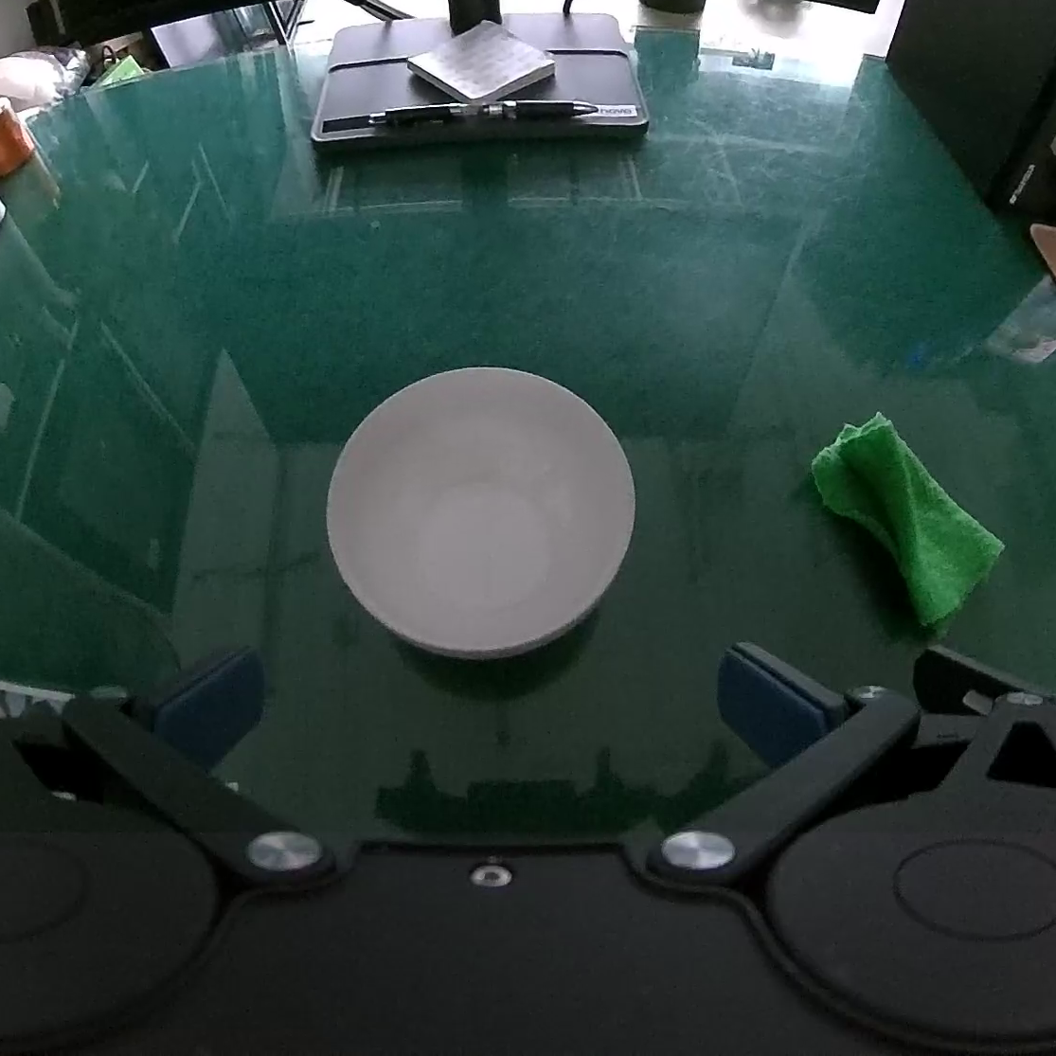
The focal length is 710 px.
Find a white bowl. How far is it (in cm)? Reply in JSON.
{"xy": [479, 519], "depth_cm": 25.5}
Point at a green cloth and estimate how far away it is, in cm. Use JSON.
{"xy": [868, 476], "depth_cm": 28.1}
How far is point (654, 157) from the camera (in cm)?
40.3
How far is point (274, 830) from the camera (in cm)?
6.0
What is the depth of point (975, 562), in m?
0.267
